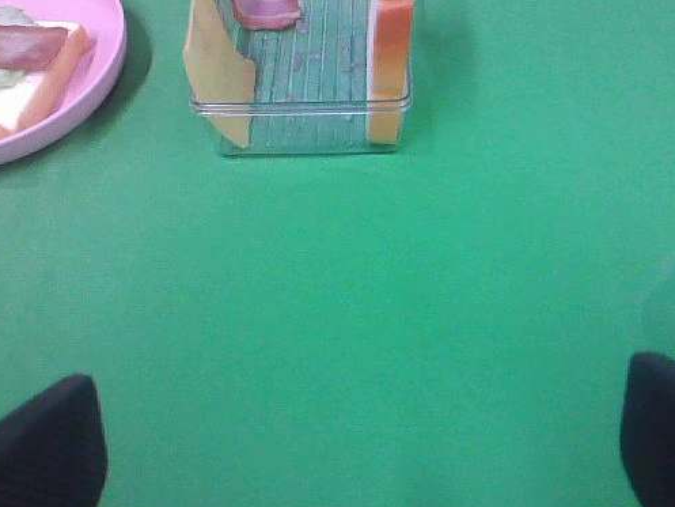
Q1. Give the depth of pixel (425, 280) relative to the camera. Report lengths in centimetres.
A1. about 37.1 cm

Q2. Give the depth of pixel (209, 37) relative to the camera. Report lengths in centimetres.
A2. about 41.1 cm

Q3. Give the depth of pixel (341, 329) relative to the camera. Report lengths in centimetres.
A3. about 35.8 cm

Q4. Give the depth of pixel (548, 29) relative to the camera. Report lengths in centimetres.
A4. about 47.4 cm

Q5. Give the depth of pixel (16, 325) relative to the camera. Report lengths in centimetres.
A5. about 37.1 cm

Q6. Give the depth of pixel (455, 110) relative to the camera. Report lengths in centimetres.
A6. about 43.8 cm

